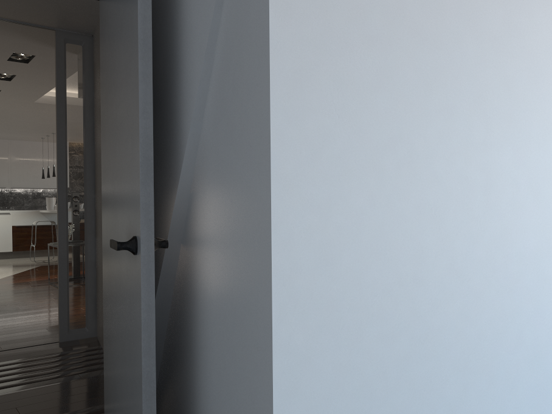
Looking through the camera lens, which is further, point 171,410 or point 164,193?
point 171,410

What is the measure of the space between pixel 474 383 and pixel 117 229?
1.39 metres

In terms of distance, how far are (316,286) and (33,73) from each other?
5.69m

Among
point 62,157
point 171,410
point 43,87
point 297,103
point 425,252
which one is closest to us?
point 297,103

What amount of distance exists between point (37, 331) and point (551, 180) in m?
4.58

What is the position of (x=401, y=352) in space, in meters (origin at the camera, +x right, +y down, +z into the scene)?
(0.32, 0.38, 1.35)

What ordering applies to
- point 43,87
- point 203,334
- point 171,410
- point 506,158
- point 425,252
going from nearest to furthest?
point 425,252 → point 506,158 → point 203,334 → point 171,410 → point 43,87

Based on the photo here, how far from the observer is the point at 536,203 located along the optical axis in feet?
5.13

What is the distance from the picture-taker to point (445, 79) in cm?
141

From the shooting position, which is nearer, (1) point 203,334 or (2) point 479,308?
(2) point 479,308

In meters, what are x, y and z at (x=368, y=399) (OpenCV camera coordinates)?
(0.23, 0.47, 1.30)

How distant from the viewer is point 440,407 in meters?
1.40

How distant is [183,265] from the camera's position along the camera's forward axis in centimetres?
193

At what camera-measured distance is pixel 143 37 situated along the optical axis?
167cm

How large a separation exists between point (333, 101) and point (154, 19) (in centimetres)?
106

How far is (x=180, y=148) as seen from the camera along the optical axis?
1763 mm

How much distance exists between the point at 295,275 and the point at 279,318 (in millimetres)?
102

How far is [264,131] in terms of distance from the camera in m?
1.23

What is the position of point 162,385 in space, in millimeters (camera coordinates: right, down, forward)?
(-465, 739, 2272)

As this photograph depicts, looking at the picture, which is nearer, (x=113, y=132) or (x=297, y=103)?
(x=297, y=103)

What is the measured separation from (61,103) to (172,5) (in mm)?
2997

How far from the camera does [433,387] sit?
1.39 m

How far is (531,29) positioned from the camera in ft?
5.10
